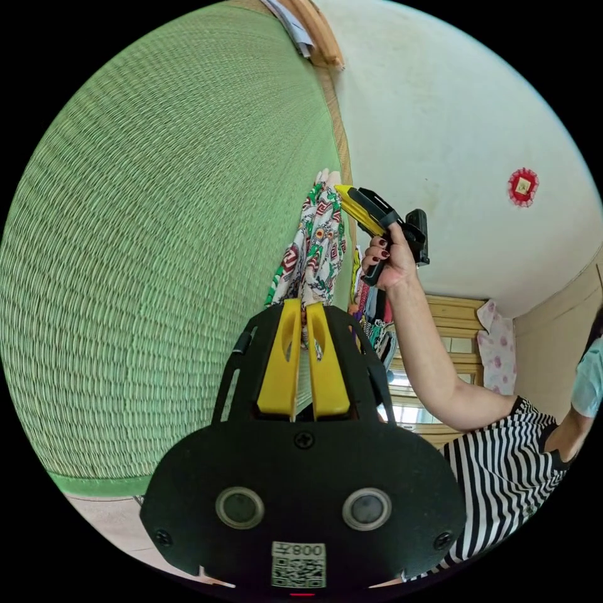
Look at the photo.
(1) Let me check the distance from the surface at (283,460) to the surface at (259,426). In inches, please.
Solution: ~0.5 in.
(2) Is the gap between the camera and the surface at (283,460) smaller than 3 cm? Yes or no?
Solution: No.
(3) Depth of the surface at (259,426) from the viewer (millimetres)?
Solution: ~50 mm.
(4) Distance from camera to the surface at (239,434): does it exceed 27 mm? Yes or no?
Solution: Yes.
